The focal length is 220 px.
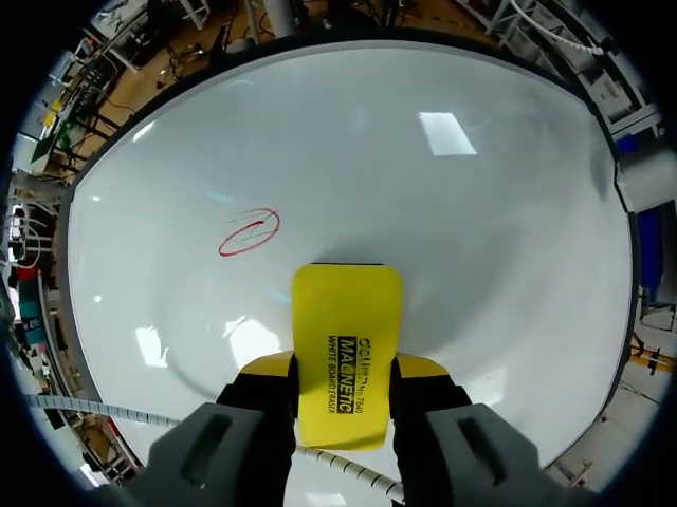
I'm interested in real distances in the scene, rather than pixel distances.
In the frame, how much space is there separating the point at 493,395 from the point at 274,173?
0.726 ft

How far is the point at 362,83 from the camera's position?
12.4 cm

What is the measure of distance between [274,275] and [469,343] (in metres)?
0.13

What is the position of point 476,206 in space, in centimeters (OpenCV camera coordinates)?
(8.4, -3.3, 12.0)

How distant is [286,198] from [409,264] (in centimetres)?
8.0

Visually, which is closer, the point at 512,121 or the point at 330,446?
the point at 330,446

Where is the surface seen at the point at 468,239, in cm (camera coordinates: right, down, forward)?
(7.5, -1.2, 12.0)

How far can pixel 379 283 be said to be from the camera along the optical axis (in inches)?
3.64

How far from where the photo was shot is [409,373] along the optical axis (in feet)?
0.25

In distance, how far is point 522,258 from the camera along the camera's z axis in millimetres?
119

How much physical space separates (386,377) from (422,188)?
10.4 centimetres

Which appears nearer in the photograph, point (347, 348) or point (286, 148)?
point (347, 348)

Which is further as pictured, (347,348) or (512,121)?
(512,121)

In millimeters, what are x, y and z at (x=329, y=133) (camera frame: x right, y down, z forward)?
(-9, -78, 124)

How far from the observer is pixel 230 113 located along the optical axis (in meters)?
0.13

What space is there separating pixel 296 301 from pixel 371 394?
54mm

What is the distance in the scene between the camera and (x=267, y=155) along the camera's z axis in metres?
0.12

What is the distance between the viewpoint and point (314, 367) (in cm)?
8.8

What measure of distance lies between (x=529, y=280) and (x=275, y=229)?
0.17m

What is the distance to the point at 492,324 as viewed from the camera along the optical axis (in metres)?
0.12

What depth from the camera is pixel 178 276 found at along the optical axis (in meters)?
0.12
